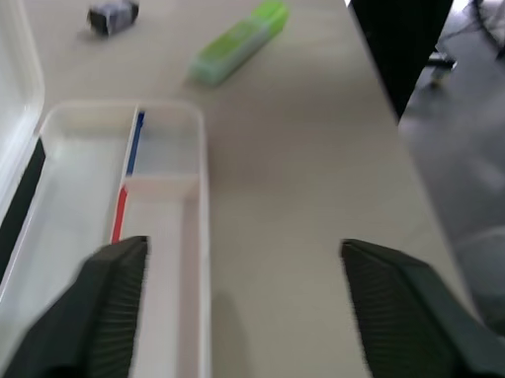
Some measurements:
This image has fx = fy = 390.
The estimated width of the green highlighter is 2.7 centimetres.
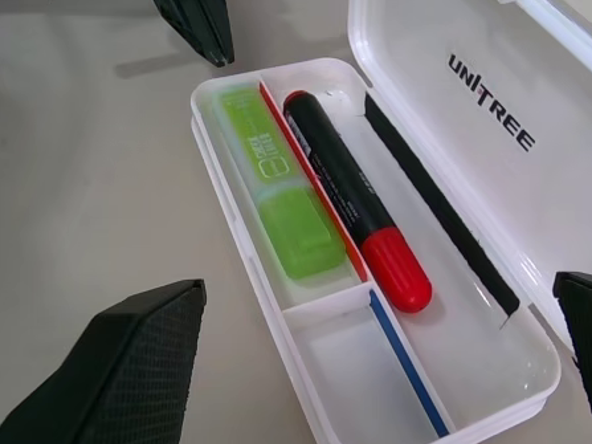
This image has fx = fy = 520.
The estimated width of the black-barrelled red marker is 1.9 centimetres.
